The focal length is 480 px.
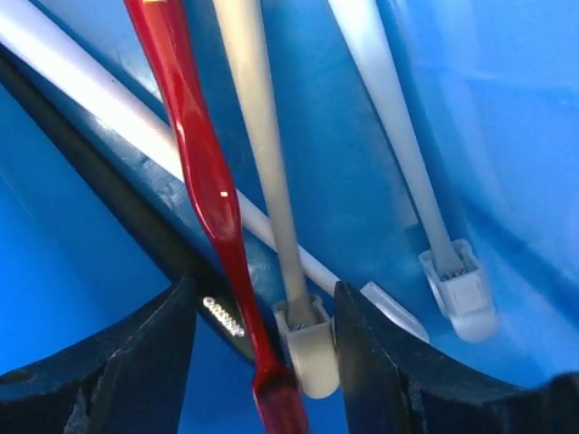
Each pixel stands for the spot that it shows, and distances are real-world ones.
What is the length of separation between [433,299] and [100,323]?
0.111 meters

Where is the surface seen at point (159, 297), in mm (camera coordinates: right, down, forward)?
(-34, 21, 126)

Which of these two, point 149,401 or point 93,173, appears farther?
point 93,173

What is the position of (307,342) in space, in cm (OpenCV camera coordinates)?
(0.5, 3.9, 14.8)

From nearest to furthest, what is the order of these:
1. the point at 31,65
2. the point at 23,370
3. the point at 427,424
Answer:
the point at 427,424 → the point at 23,370 → the point at 31,65

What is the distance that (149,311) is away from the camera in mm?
113

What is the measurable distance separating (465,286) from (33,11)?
0.142m

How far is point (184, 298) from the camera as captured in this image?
0.132m

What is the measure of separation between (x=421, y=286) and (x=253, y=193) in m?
0.065

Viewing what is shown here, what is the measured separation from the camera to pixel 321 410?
17.2 cm

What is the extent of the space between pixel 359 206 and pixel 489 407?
113 mm

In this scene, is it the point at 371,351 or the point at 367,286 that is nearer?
the point at 371,351

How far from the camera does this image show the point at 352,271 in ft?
0.525

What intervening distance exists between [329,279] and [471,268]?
44 mm

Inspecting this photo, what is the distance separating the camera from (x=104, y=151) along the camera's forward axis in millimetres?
146

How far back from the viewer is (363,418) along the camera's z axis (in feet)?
0.310

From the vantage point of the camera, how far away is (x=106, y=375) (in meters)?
0.078

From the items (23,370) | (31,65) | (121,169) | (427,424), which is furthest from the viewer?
(121,169)

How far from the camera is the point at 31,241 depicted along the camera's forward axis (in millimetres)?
141

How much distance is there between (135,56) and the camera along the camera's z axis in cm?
13.5

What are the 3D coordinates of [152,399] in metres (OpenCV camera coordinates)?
(-0.030, 0.039, 0.101)

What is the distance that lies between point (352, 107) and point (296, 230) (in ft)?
0.138

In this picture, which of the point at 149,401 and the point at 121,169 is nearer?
the point at 149,401
